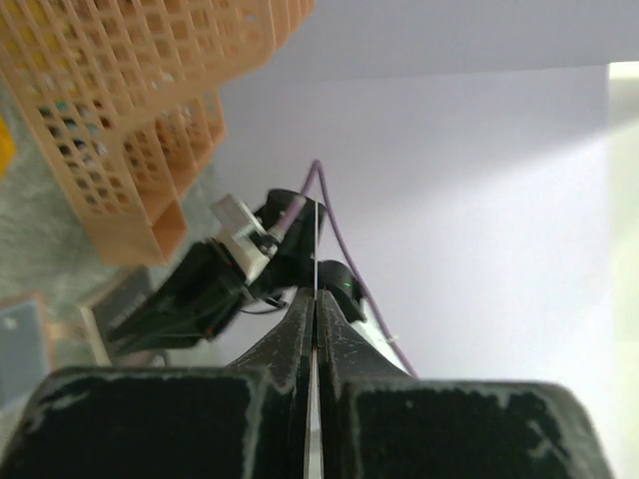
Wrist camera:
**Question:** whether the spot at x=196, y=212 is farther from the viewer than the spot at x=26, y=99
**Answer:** Yes

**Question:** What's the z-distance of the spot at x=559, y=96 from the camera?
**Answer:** 83.4cm

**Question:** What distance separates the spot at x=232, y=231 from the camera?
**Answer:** 33.6cm

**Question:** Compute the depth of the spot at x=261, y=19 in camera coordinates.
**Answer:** 32.1cm

